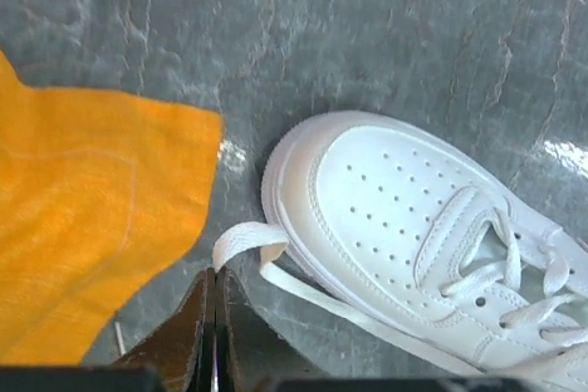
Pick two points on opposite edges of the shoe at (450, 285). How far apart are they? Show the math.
Real span ≈ 9.5 cm
Edges: (416, 354), (501, 184)
Span in the image = √((501 - 416)² + (354 - 184)²) = 190 px
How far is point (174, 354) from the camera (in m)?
0.09
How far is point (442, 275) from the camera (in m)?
0.21
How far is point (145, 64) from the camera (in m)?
0.24
